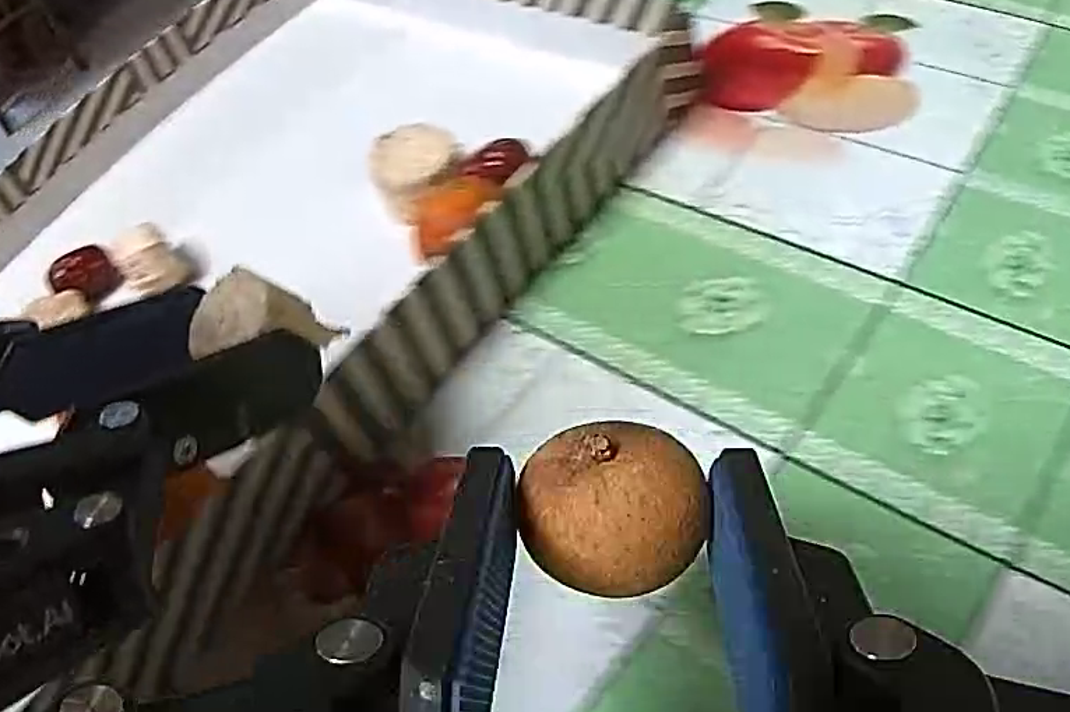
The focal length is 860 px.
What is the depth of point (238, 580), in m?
0.196
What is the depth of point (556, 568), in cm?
11.2
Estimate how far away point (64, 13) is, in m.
2.930
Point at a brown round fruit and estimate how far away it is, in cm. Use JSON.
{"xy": [615, 504], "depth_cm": 10.9}
